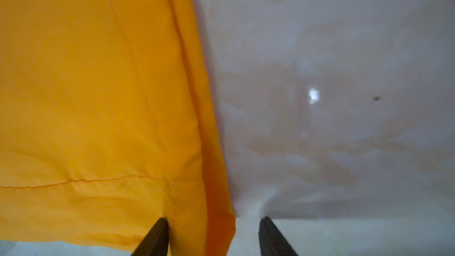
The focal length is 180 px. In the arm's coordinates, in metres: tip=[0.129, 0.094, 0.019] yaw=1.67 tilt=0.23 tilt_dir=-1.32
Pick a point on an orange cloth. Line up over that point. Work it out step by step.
Orange cloth: pixel (91, 149)
Going straight down, the gripper lands at: (210, 227)
Offset right in the image ≈ -0.064 m
Offset up in the image ≈ 0.036 m
Image right, in the arm's axes = (cos(yaw), sin(yaw)) = (cos(1.67), sin(1.67)) = (-0.099, 0.995)
Image up, in the arm's axes = (-sin(yaw), cos(yaw)) = (-0.995, -0.099)
Move = offset right · image right + offset up · image up = -0.064 · (-0.099, 0.995) + 0.036 · (-0.995, -0.099) = (-0.029, -0.067) m
Goal = tip + move = (0.129, 0.094) + (-0.029, -0.067) = (0.100, 0.027) m
Distance to move = √((-0.029)² + (-0.067)²) = 0.073 m
Already lined up (within 0.02 m)? 0.073 ≥ 0.02, so no
